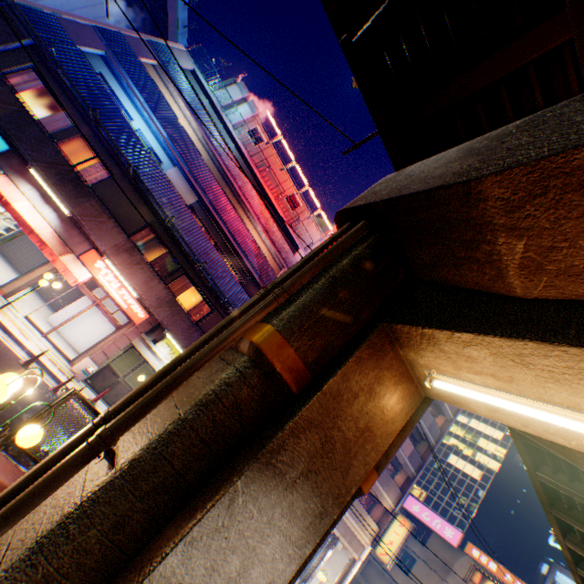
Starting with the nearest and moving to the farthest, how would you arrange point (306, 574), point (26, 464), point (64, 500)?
point (64, 500), point (26, 464), point (306, 574)

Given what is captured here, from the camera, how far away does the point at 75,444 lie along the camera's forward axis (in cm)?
348

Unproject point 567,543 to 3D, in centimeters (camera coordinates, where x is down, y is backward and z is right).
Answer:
(827, -960, 905)

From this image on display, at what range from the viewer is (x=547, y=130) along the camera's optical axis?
2916mm

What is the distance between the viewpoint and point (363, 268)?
452 centimetres

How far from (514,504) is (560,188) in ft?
229

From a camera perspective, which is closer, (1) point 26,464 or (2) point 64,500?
(2) point 64,500

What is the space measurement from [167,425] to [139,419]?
12.9 inches

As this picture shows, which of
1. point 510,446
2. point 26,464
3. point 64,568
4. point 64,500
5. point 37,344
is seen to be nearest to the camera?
point 64,568

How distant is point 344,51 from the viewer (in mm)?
5293

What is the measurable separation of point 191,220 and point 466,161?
47.5ft

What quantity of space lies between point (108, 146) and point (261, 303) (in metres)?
14.4

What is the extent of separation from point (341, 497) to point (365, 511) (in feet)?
75.6

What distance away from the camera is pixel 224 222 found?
17969 mm

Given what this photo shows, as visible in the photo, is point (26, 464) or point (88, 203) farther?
point (88, 203)

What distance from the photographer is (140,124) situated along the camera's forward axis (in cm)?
1652

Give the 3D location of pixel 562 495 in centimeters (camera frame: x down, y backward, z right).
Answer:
(604, -868, 804)

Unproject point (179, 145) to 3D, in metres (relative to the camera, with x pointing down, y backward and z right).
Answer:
(-8.45, -16.84, -6.50)

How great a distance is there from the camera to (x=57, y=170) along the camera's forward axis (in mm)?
12242

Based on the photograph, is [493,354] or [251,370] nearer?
[493,354]

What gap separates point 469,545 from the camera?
2673 cm

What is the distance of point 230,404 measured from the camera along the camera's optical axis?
353cm

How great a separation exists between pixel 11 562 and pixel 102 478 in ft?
2.89
